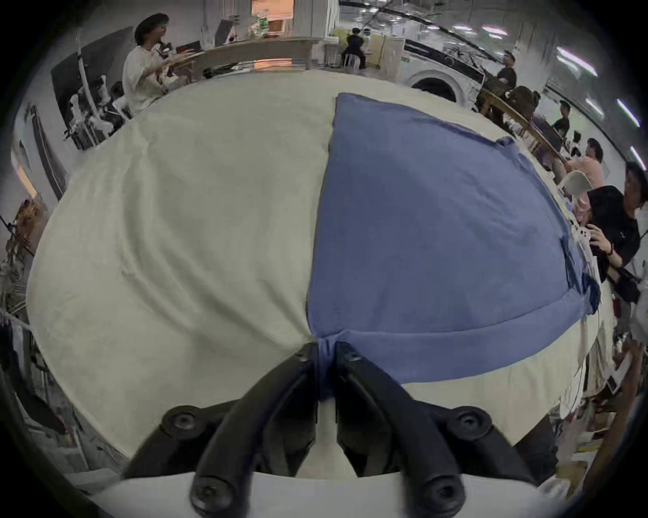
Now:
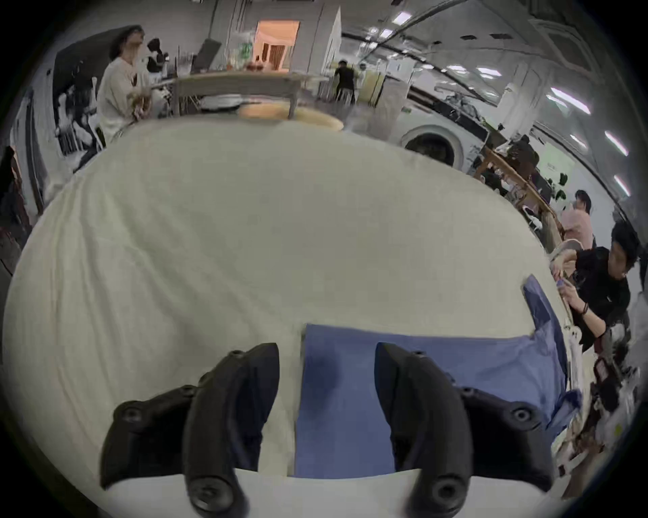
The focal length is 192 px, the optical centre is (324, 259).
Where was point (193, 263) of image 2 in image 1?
[276, 101]
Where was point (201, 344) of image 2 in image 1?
[287, 113]
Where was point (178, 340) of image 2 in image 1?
[272, 114]
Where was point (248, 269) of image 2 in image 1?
[308, 101]
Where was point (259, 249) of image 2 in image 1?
[312, 98]
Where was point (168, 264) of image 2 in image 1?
[260, 103]
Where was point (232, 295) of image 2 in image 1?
[301, 105]
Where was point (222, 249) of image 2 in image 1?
[292, 98]
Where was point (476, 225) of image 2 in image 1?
[461, 120]
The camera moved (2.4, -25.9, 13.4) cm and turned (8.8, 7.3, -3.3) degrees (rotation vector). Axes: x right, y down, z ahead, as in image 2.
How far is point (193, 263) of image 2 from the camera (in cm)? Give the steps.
In image 1: (276, 101)
Lens distortion: too large to triangulate
Estimated depth ≈ 16.7 cm
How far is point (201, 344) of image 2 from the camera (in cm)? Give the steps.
In image 1: (287, 113)
Lens distortion: too large to triangulate
Estimated depth ≈ 12.7 cm
